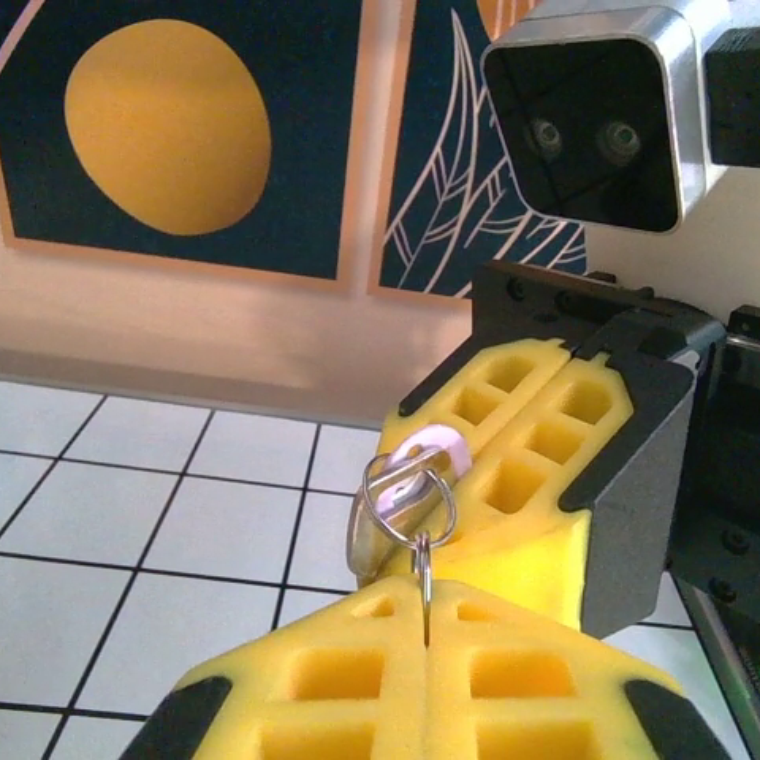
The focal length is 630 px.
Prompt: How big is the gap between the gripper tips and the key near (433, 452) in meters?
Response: Approximately 0.03 meters.

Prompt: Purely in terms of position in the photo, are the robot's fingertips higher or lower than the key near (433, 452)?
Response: Lower.

